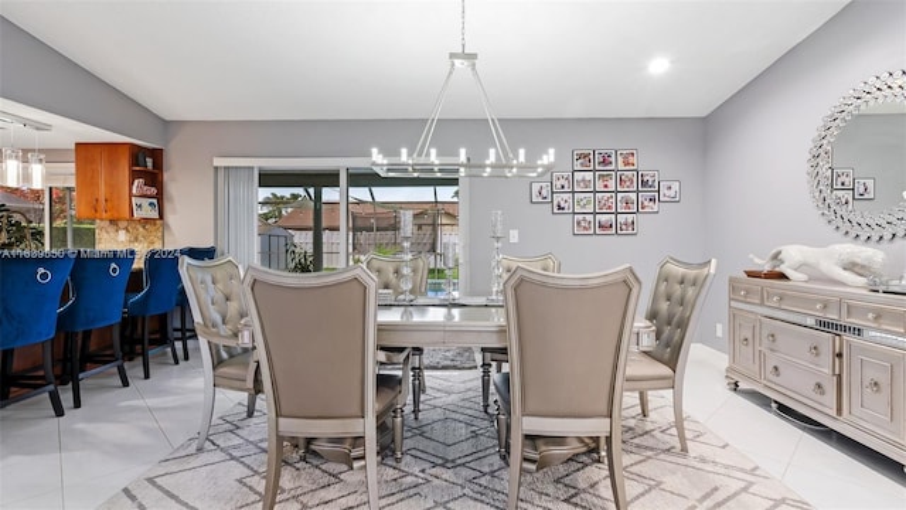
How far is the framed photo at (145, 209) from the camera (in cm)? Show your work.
Opposite edges: (132, 207), (159, 207)
Real size ≈ 29.3 cm
Size in the image = 159 − 132 = 27 px
Focal length ≈ 470 px
Depth = focal length × real size ÷ size in the image = 470 × 29.3 ÷ 27 = 510.0 cm
